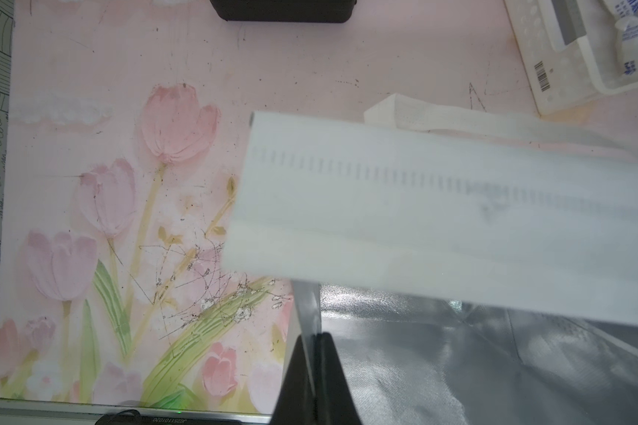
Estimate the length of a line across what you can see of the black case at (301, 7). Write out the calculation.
Actual size ≈ 18.2 cm
Edge pixels: (213, 7), (353, 7)
Apparent size = 353 - 213 = 140 px
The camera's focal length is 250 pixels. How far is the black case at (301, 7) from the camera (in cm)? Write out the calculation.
Depth = focal length · actual size / apparent size = 250 · 18.2 / 140 = 32.5 cm
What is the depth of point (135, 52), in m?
0.357
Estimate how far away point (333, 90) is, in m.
0.351
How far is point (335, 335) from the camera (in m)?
0.268
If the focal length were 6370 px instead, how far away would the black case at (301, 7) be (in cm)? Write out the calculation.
Depth = focal length · actual size / apparent size = 6370 · 18.2 / 140 = 828.1 cm
